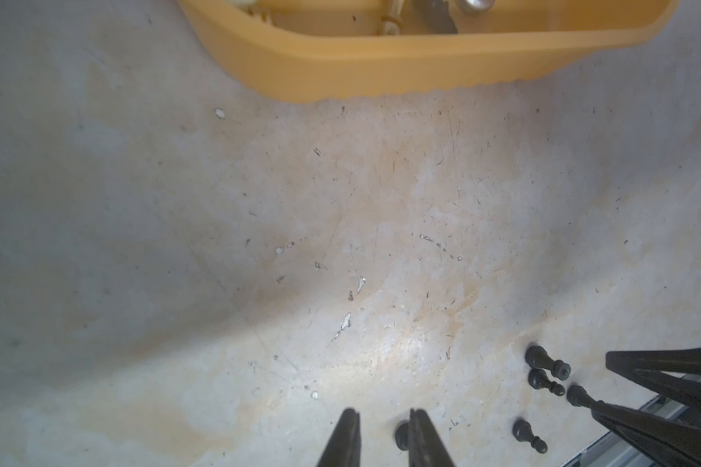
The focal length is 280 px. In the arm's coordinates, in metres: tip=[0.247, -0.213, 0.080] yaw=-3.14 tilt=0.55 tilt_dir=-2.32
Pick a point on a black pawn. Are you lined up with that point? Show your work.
Black pawn: at (522, 430)
Spot straight below the gripper: (328, 344)
Offset right in the picture ≈ 0.148 m
Offset up in the picture ≈ -0.083 m
Picture right, in the arm's axes = (cos(yaw), sin(yaw)) = (cos(-3.14), sin(-3.14)) = (-1.000, -0.002)
Picture up, in the arm's axes = (-sin(yaw), cos(yaw)) = (0.002, -1.000)
Move = offset right × picture right + offset up × picture up = 0.148 × (-1.000, -0.002) + (-0.083) × (0.002, -1.000) = (-0.148, 0.083) m
Goal = tip + move = (0.247, -0.213) + (-0.148, 0.083) = (0.099, -0.130) m
Distance to move = √((-0.148)² + 0.083²) = 0.170 m
Lined up (within 0.02 m)? 0.170 ≥ 0.02, so no
